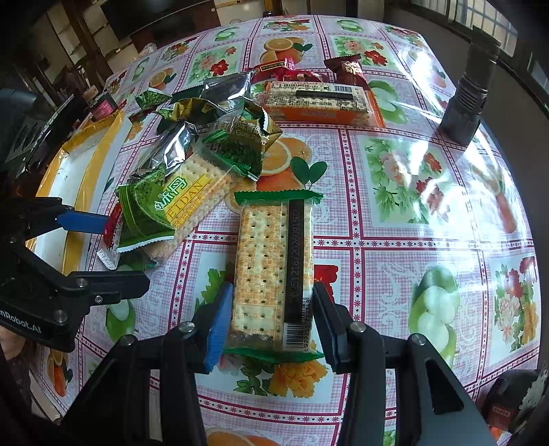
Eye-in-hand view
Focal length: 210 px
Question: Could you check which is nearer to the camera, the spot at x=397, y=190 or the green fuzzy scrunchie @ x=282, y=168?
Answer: not in this picture

